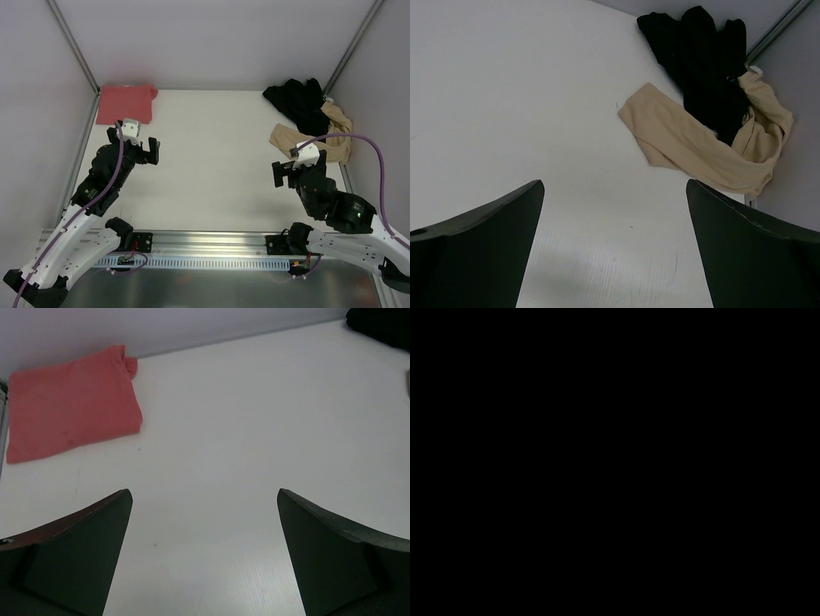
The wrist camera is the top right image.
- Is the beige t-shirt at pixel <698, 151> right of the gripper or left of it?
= right
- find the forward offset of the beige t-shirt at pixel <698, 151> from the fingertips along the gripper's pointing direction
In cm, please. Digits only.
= 23.8
